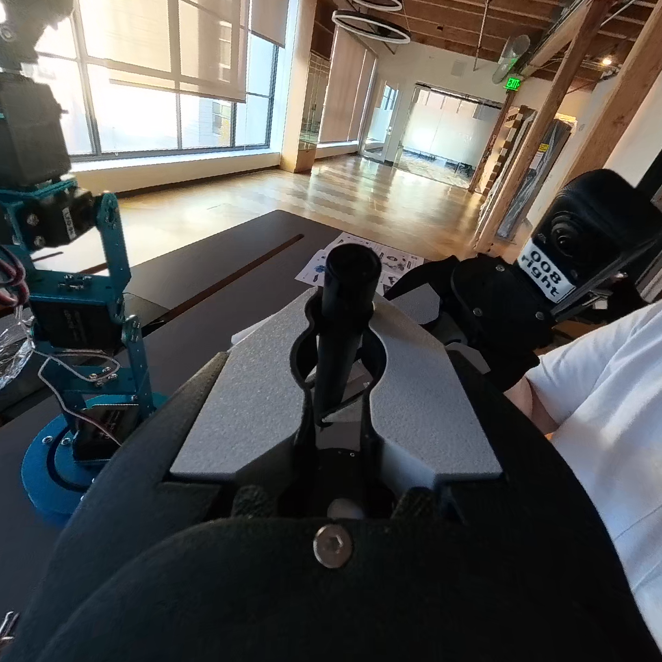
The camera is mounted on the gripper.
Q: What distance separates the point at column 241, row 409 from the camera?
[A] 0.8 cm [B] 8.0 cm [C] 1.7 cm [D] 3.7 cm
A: B
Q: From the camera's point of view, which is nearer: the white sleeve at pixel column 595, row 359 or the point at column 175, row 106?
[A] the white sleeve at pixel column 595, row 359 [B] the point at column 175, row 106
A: A
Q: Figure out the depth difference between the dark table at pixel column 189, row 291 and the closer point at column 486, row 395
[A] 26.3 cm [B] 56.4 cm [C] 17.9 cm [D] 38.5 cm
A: B
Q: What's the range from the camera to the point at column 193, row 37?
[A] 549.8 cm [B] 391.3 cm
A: B
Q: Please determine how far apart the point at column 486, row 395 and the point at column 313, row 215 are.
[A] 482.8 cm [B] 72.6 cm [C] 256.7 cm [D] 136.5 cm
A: A
